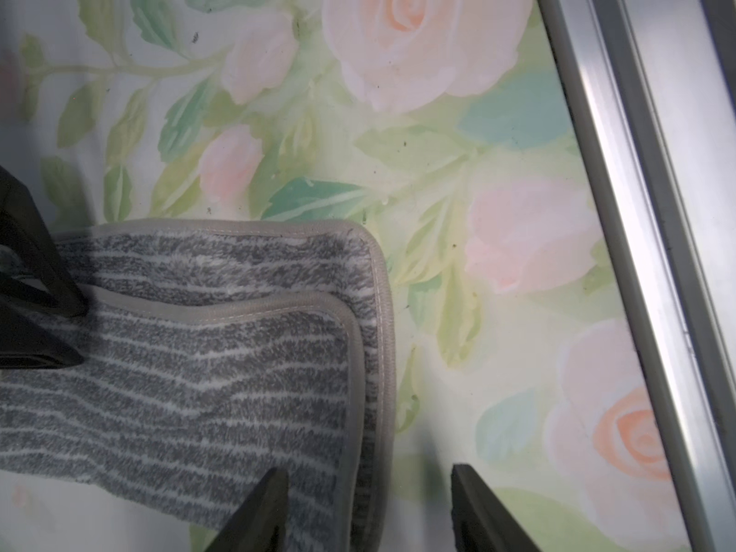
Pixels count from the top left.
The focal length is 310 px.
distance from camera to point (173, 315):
16cm.
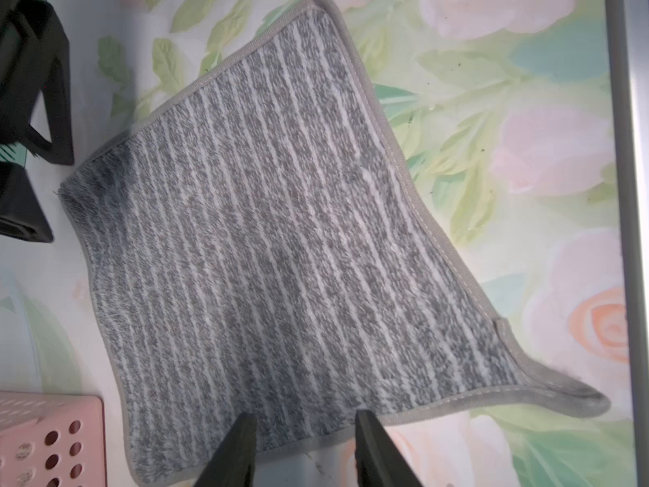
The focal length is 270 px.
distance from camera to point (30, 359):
23cm.
